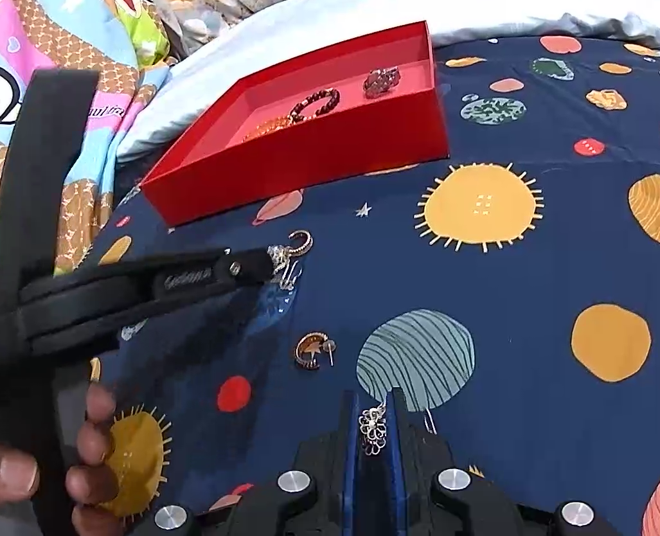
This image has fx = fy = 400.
1. Taking depth into account, what's the distance between the point at (573, 294) and the point at (578, 511)? I need it in millimeters. Leave out the unit.
112
2. Tell me the distance from the viewpoint to the point at (578, 511). I need it in millimeters. Leave out the unit.
56
3. Any idea how far the point at (365, 320) is from the point at (274, 222)? I need it in millimeters. Leave out the unit.
117
